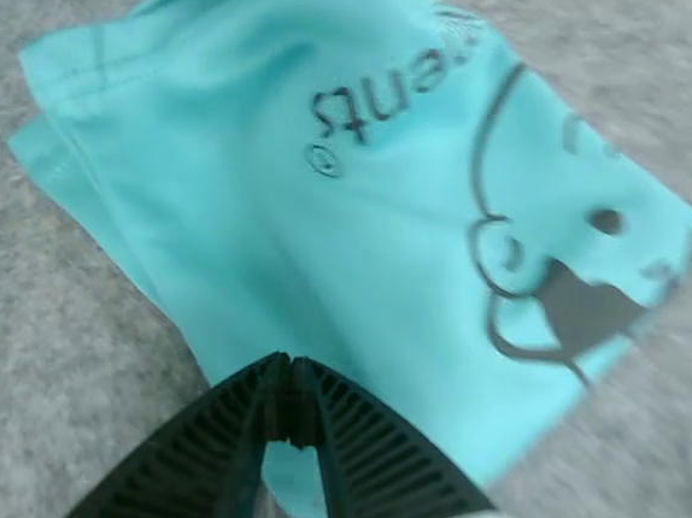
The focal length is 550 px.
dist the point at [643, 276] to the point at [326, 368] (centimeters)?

The distance is about 10.7 centimeters.

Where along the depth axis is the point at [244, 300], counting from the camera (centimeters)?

It's 15.3 centimeters away.

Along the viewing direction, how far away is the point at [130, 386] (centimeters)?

It's about 17.5 centimeters away.

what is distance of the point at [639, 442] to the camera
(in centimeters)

Its depth is about 16.8 centimeters.

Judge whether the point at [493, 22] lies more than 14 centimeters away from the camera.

yes

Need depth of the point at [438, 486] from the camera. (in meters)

It's about 0.087 meters away.

